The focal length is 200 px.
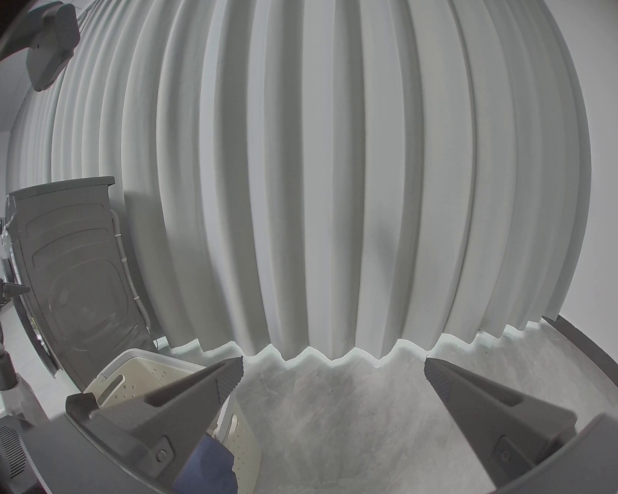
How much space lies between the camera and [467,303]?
0.67 metres

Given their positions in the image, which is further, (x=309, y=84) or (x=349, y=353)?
(x=349, y=353)

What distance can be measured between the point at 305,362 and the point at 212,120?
0.99m

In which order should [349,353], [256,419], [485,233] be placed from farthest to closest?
[349,353] > [485,233] > [256,419]

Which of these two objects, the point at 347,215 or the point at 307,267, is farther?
the point at 307,267

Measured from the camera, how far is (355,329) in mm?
771

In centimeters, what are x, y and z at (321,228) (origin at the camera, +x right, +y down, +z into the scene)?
(4.1, -6.1, 64.0)

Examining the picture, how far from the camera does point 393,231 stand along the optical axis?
1.964 ft

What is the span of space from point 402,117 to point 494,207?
484 millimetres

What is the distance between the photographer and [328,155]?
0.56 meters

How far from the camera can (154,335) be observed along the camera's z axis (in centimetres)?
71.9

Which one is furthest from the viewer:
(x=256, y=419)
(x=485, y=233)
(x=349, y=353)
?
(x=349, y=353)

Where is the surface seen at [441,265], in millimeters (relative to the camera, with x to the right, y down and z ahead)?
(489, 63, 627)

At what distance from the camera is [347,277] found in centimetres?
67.3

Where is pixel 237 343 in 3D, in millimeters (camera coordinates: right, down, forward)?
(-345, 442, 834)

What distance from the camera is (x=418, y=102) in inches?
20.43

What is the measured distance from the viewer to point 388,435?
0.41m

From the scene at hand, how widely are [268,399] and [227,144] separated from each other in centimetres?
90.0

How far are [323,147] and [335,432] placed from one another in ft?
2.95

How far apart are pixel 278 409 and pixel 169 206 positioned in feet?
2.72

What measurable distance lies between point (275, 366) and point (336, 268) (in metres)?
0.52

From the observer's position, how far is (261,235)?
2.222 ft
